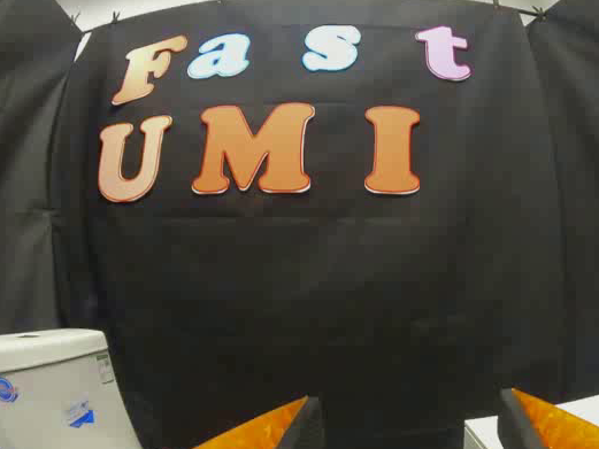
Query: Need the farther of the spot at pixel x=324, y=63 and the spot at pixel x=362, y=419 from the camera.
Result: spot at pixel x=324, y=63
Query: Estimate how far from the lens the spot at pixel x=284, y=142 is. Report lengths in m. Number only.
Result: 1.29
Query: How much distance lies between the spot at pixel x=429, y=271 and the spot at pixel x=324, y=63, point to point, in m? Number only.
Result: 0.98
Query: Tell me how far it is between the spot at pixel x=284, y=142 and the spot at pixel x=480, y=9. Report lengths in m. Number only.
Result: 1.12
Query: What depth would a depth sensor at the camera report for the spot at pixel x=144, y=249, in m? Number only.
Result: 1.35
